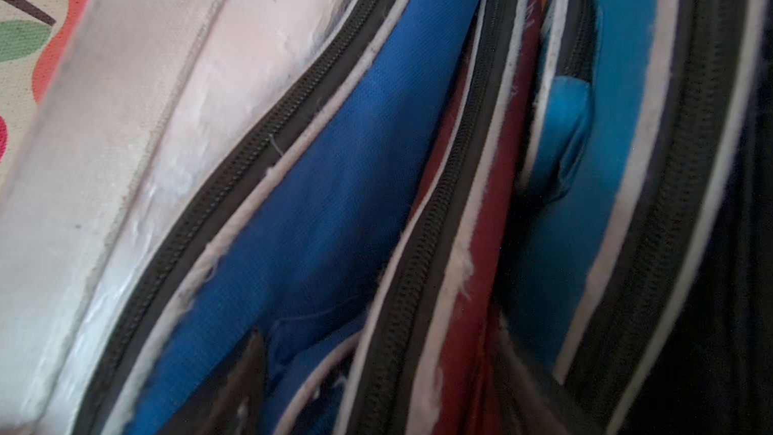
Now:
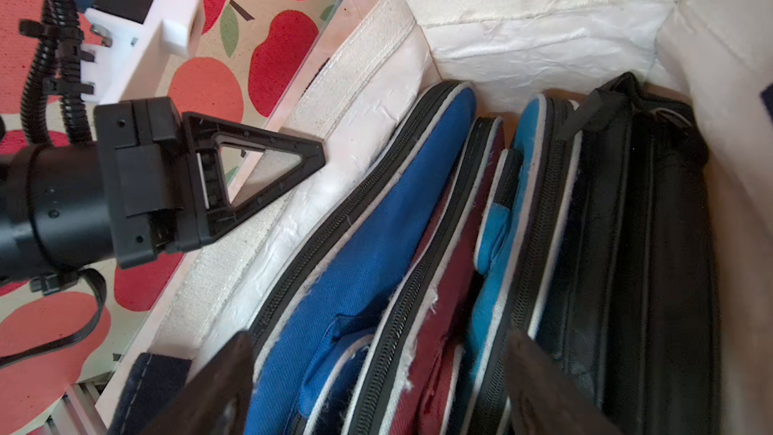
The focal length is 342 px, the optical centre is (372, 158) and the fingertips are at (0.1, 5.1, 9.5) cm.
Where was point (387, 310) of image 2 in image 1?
[379, 294]
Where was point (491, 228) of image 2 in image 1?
[556, 122]
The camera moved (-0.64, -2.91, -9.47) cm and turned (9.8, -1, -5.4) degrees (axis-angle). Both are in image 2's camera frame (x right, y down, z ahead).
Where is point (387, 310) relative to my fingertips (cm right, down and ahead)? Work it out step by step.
In image 1: (379, 294)
Lens distortion: small, but non-square pixels can throw off triangulation
Depth ≈ 18.5 cm
Right of the camera ≈ 0.8 cm
Down from the camera ≈ 7.7 cm
Offset = (right, down, depth) − fingertips = (0.8, 7.7, 18.5) − (0.1, 5.1, 9.5) = (0.7, 2.6, 9.0) cm
Would closing now pinch that exact spot? no
